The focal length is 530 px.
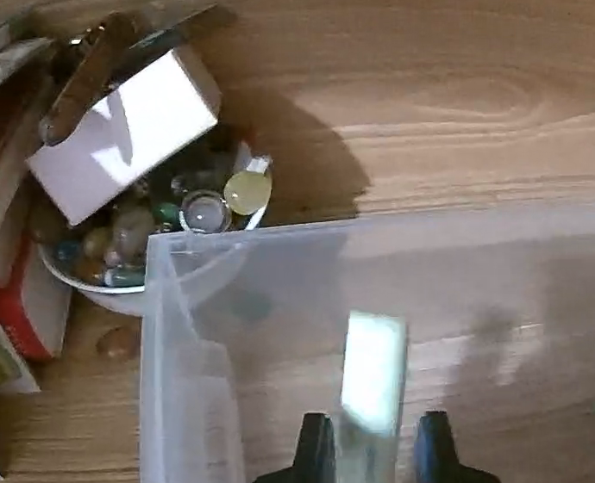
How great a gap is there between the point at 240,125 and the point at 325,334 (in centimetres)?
12.1

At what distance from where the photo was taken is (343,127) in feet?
0.926

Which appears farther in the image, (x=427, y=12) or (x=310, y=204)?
(x=310, y=204)

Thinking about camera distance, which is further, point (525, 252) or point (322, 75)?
point (322, 75)

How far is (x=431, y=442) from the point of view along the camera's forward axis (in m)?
0.099

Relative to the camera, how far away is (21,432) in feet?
0.680

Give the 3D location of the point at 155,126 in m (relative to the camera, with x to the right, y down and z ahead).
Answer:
(-0.053, -0.043, 0.189)

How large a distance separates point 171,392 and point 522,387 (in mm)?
153

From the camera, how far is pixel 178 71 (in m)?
0.182

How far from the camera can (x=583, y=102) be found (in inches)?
11.05

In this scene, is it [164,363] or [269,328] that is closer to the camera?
[164,363]

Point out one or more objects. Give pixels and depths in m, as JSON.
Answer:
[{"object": "wooden tabletop", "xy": [465, 85], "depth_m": 0.271}]

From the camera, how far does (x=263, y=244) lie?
17.8 centimetres

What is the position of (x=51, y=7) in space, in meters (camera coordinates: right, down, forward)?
(-0.119, -0.112, 0.214)

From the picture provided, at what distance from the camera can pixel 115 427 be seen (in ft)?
0.688

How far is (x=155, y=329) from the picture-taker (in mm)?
149

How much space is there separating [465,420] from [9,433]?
0.670ft

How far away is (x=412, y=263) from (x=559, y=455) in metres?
0.103
